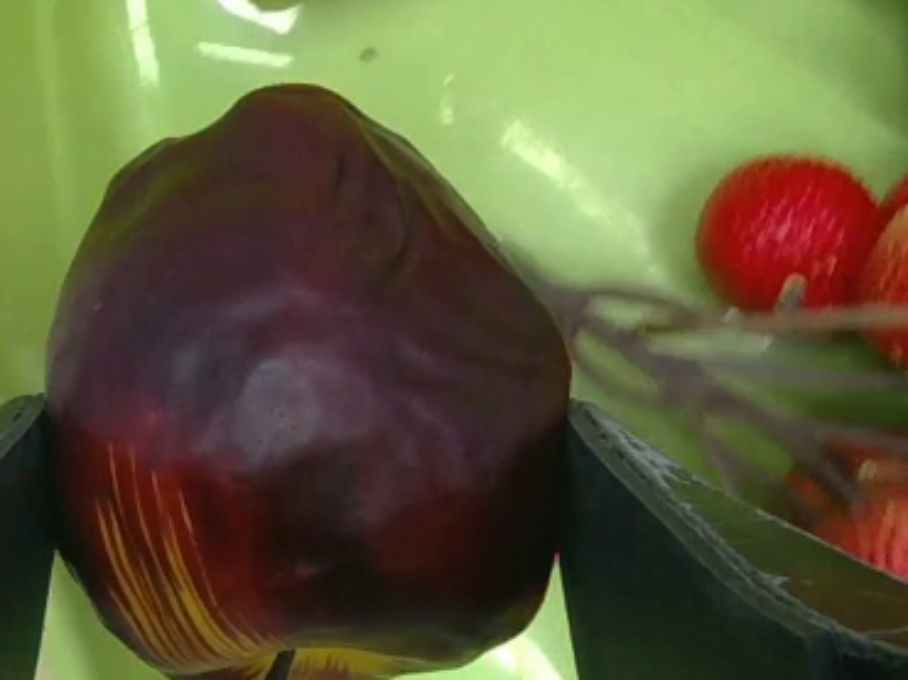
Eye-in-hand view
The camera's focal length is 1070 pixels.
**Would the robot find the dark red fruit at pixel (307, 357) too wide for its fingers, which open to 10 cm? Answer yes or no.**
no

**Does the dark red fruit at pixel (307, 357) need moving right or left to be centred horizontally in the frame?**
right

